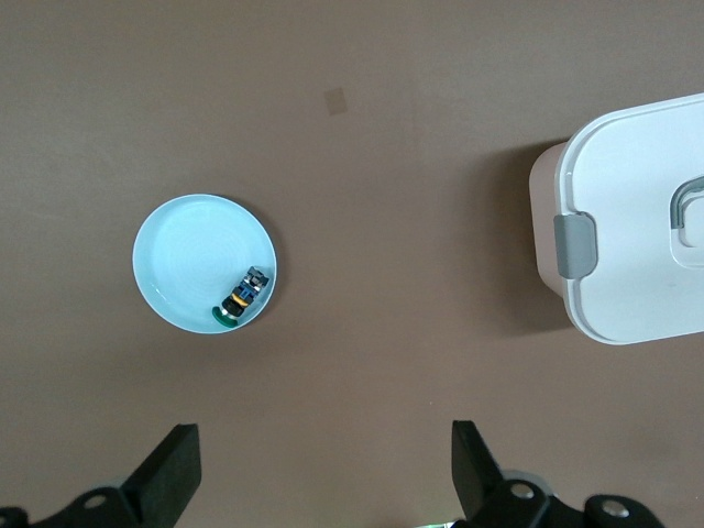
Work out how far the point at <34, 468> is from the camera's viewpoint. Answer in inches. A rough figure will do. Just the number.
25

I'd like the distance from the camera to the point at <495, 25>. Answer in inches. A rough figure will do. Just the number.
20

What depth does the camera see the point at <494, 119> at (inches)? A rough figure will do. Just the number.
21

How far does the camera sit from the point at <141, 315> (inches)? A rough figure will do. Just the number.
23

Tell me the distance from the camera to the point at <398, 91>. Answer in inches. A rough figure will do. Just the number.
21

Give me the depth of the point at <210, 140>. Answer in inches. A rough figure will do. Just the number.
21

